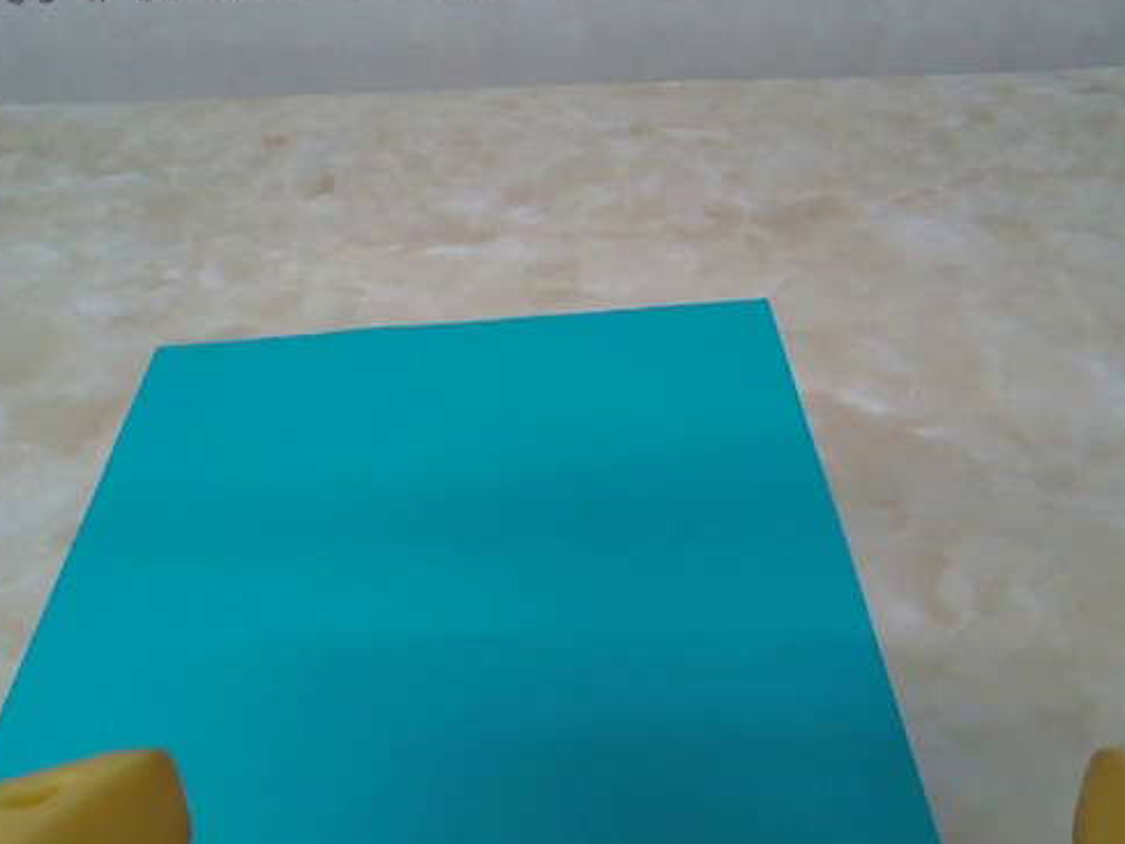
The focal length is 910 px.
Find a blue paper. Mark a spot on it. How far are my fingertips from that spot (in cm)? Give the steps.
Where the fingertips would meet: pixel (635, 797), depth: about 9.3 cm
Blue paper: pixel (478, 612), depth: about 21.2 cm
Forward = object depth - fingertip depth = 21.2 - 9.3 = 11.9 cm
Right of the fingertips: about -3.6 cm
Down from the fingertips: about 0.1 cm
Total distance = sqrt(forward^2 + right^2 + down^2) = sqrt(11.9^2 + (-3.6)^2 + 0.1^2) = 12.4 cm
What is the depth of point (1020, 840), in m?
0.172
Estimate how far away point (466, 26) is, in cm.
41.5
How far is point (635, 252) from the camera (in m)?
0.314
